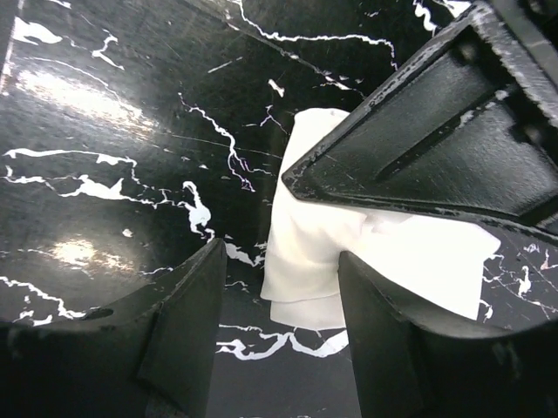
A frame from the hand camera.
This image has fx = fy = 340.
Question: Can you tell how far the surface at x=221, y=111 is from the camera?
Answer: 14 cm

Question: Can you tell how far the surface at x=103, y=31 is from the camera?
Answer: 12 cm

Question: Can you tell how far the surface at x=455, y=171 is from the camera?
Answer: 10 cm

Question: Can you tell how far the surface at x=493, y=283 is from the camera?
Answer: 21 cm

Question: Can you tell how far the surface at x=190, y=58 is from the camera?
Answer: 13 cm

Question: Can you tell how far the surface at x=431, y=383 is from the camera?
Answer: 6 cm

